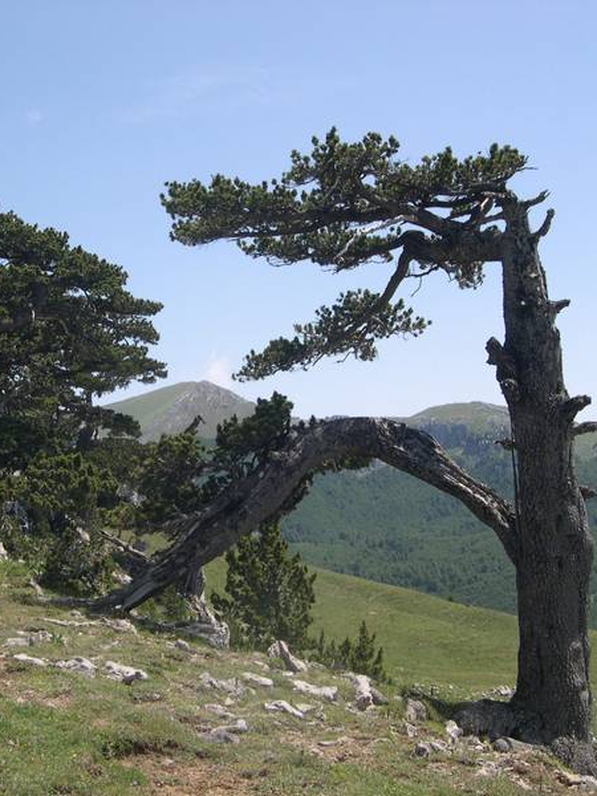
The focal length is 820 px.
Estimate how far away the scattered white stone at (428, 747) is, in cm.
970.3
